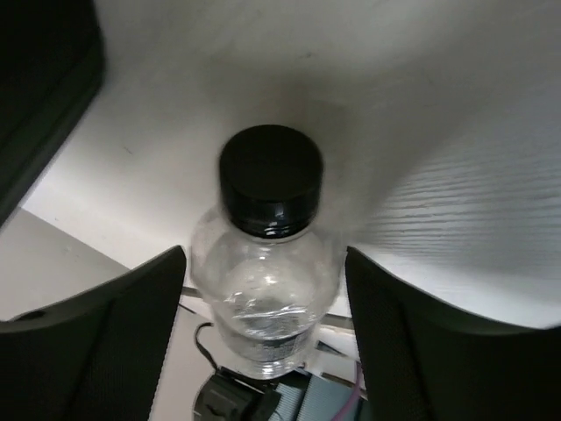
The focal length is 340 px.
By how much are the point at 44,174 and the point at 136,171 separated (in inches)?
5.72

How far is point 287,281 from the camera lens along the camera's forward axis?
0.360 ft

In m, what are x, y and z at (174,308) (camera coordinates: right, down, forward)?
(-0.042, 0.037, 0.137)

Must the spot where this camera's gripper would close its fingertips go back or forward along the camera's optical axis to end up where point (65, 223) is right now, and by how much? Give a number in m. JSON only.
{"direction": "forward", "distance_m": 0.305}

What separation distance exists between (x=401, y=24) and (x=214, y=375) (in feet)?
1.46

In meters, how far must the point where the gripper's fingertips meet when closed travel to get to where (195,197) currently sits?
0.06

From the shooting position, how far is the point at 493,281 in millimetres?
130

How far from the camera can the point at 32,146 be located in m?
0.08

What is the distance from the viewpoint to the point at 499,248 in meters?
0.11

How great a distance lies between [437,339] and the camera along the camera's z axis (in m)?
0.06

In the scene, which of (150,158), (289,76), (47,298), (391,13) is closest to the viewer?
(391,13)

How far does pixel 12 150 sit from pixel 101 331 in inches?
1.77

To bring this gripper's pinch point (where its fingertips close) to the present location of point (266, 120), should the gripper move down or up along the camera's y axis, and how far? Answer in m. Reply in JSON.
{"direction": "up", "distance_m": 0.046}

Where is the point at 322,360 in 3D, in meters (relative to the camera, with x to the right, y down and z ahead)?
(0.066, 0.229, 0.543)

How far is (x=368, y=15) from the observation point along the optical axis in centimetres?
6.6

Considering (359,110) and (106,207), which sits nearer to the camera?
(359,110)

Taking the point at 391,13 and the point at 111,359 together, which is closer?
the point at 391,13

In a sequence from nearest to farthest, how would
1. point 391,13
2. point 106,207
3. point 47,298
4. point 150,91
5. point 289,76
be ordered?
1. point 391,13
2. point 289,76
3. point 150,91
4. point 106,207
5. point 47,298

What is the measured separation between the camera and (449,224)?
112mm

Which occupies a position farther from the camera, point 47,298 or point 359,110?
point 47,298

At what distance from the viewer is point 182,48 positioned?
0.09 m

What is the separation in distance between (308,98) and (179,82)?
4.3 centimetres

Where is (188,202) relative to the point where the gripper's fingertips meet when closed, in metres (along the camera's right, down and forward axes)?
(-0.045, -0.024, 0.043)

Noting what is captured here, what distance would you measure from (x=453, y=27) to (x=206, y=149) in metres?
0.10

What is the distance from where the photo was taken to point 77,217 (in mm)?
384

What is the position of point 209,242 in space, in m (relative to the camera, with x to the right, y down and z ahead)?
(-0.024, 0.009, 0.116)

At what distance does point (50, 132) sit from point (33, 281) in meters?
0.63
